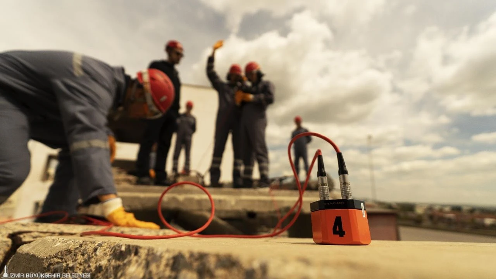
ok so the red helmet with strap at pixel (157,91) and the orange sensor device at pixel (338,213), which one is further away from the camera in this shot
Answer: The red helmet with strap is farther.
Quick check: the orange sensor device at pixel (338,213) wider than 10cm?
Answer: no
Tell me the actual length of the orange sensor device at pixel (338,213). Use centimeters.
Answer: Roughly 14.3cm at its longest.
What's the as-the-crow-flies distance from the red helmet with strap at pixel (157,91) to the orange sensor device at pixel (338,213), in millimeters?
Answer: About 806mm apart.
